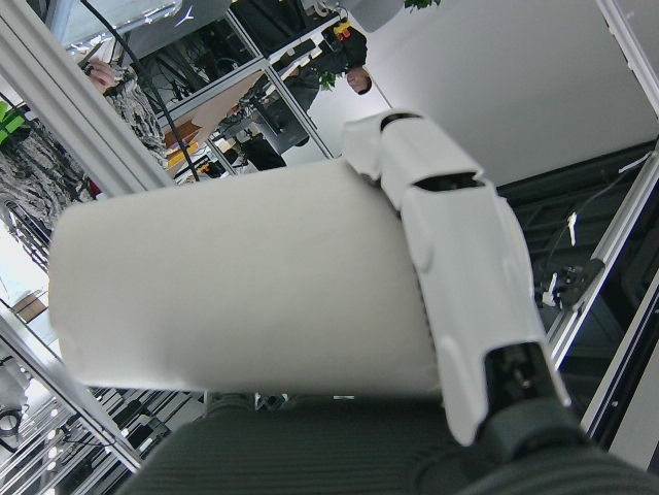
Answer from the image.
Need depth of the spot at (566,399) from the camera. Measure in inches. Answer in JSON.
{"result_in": 3.6}
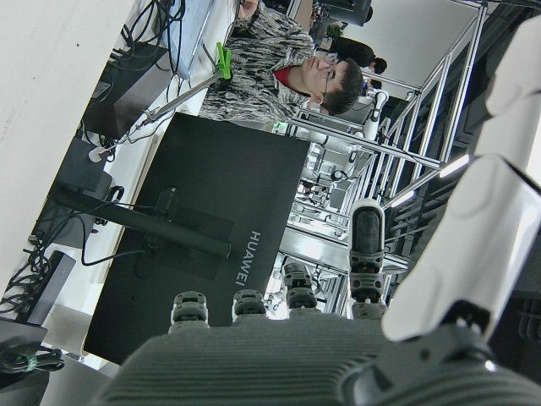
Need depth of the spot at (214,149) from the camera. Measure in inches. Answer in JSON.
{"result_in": 31.5}
